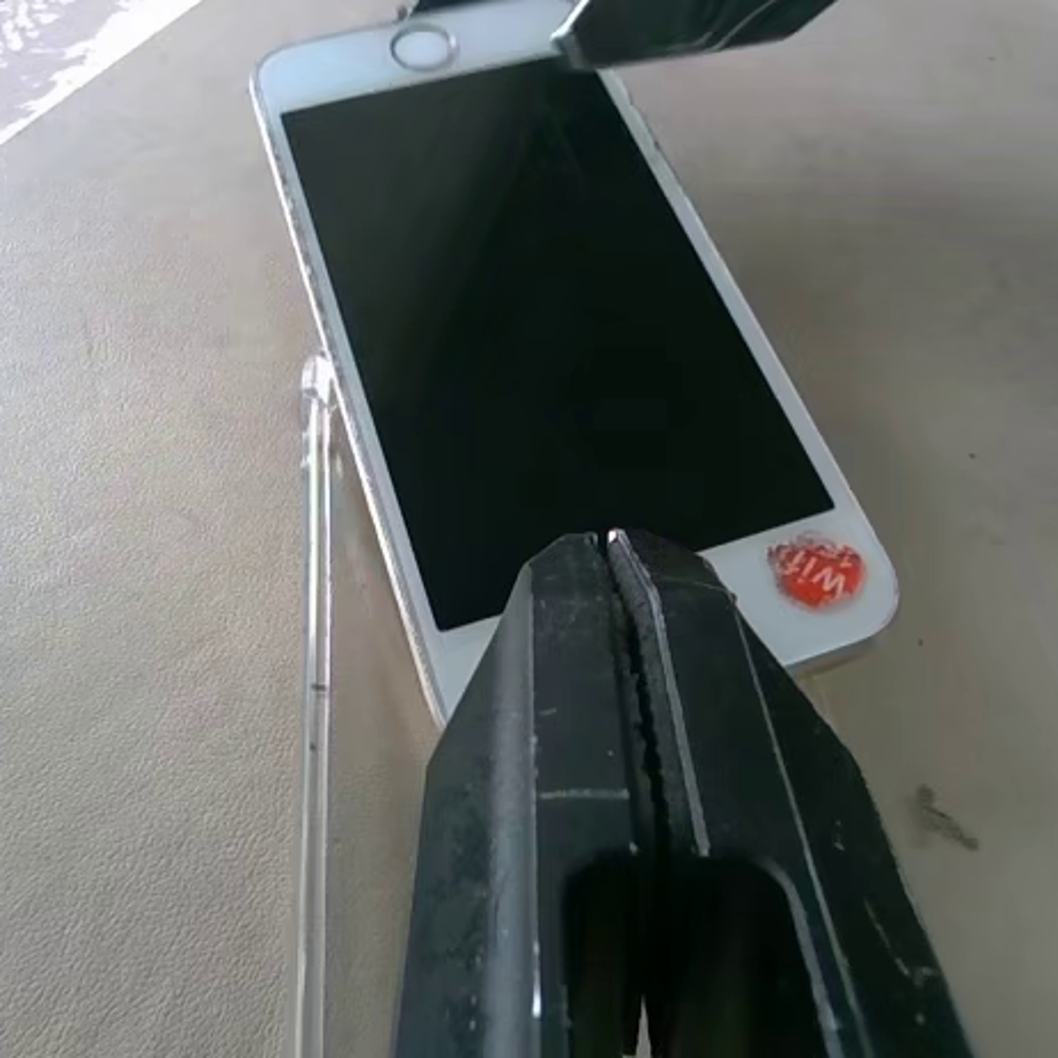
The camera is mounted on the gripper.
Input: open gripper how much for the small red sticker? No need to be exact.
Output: About 1 centimeter, judging by the image.
